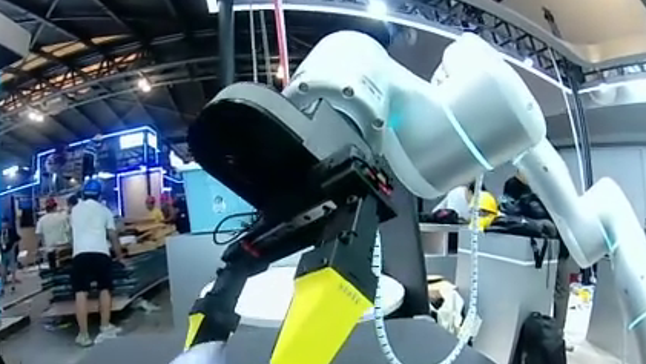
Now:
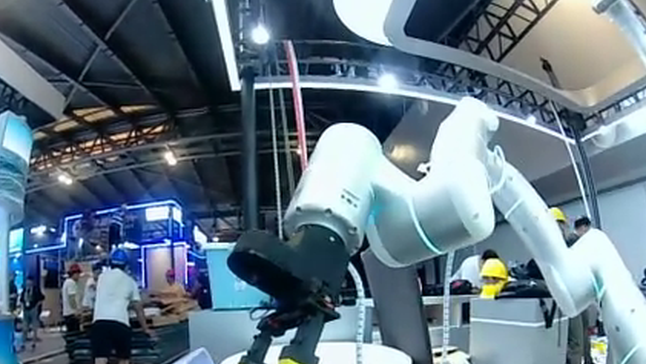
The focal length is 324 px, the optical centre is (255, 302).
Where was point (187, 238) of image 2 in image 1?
[164, 164]
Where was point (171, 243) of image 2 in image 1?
[146, 169]
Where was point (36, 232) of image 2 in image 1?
[8, 173]
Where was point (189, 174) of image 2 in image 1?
[164, 100]
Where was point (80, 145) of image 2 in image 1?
[50, 80]
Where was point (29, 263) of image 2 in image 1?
[4, 205]
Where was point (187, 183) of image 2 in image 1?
[163, 109]
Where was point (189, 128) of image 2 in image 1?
[164, 54]
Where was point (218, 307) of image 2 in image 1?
[197, 231]
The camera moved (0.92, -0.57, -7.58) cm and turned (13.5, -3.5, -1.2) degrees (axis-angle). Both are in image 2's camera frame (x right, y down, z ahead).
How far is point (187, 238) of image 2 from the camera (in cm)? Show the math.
In image 1: (164, 164)
Lens distortion: too large to triangulate
Estimated depth ≈ 599.1 cm
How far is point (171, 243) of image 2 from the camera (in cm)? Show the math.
In image 1: (146, 169)
Lens distortion: too large to triangulate
Estimated depth ≈ 588.7 cm
